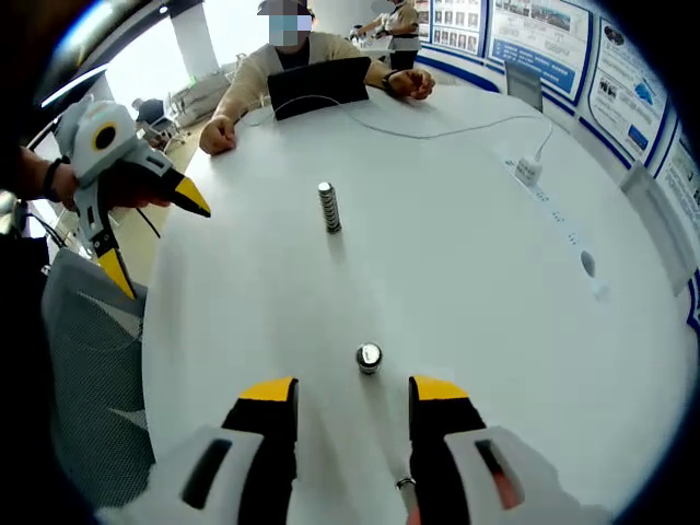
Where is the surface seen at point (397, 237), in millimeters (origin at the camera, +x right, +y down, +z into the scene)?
(43, -34, 229)

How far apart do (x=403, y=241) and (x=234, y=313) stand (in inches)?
7.12

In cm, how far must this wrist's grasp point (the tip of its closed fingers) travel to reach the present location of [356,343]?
5.4

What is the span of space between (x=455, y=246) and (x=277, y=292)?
0.598 feet

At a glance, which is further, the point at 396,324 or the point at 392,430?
the point at 396,324

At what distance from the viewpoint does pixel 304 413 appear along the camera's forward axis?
0.499 ft

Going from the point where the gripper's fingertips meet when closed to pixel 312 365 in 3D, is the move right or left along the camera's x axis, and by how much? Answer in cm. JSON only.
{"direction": "left", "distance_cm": 3.8}

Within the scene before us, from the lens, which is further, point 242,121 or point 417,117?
point 242,121

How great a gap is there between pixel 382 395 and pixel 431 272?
4.62 inches

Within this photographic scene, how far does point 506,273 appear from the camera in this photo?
200 millimetres

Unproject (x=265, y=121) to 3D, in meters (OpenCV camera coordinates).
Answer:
(-0.210, -0.350, 0.428)

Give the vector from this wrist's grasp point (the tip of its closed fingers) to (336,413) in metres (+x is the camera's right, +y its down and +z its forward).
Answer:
(-0.018, 0.047, 0.026)

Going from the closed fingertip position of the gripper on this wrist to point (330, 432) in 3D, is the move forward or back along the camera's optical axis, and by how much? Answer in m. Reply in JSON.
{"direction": "forward", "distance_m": 0.019}

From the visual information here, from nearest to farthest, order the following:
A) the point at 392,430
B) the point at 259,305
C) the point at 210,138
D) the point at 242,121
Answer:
1. the point at 392,430
2. the point at 259,305
3. the point at 210,138
4. the point at 242,121

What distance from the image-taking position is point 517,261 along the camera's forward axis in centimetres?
20.6

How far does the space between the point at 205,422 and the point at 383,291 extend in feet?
0.691

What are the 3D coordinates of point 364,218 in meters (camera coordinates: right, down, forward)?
(0.011, -0.057, 0.245)

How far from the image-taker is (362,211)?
250mm

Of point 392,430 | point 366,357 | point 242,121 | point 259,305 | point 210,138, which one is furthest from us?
point 242,121

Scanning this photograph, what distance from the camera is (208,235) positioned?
9.94 inches

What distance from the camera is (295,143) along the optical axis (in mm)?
345

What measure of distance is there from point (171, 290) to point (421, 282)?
0.937 feet

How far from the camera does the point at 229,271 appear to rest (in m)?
0.222

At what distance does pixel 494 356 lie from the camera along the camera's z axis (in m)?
0.163

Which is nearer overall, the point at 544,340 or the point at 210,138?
the point at 544,340

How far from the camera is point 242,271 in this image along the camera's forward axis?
221mm

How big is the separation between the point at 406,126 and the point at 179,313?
1.494 ft
